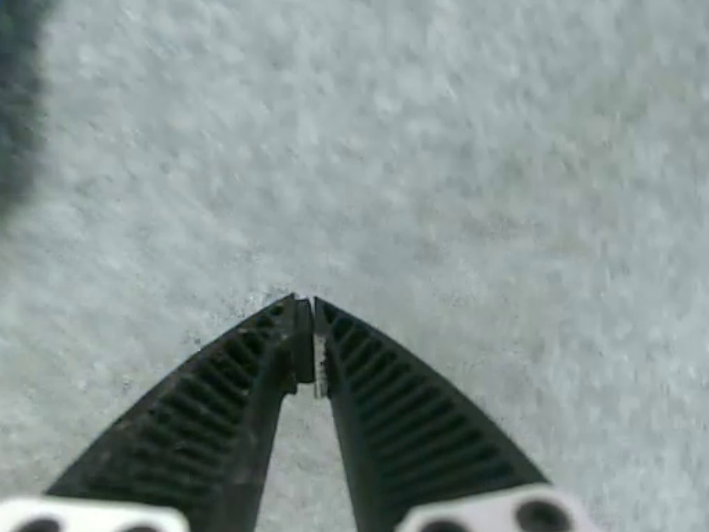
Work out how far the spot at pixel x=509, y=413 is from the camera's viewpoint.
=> 0.259 meters from the camera.
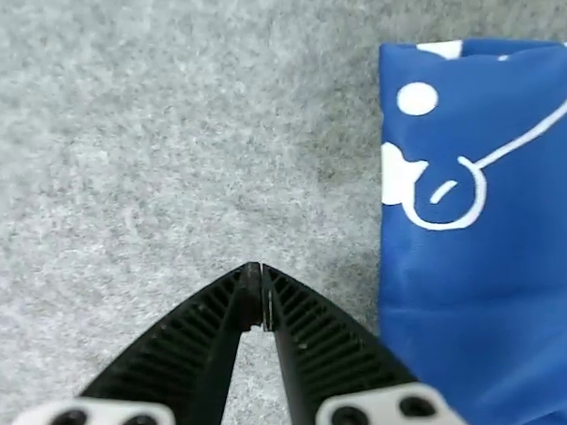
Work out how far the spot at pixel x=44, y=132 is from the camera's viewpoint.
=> 0.153 meters from the camera.
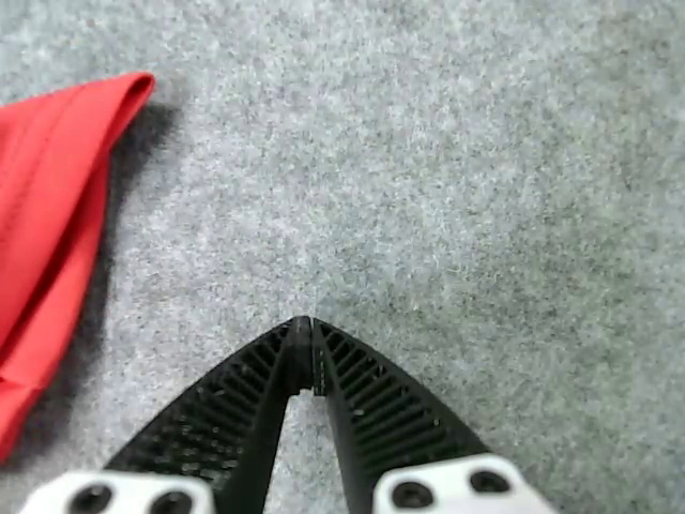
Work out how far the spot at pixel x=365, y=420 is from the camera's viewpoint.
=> 0.088 meters from the camera.
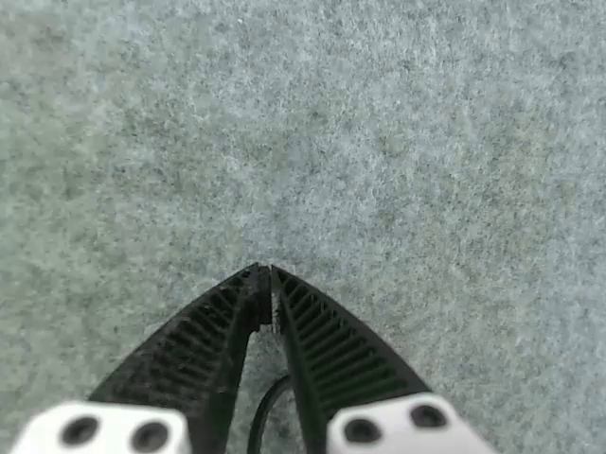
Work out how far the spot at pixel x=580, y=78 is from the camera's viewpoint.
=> 0.150 meters from the camera.
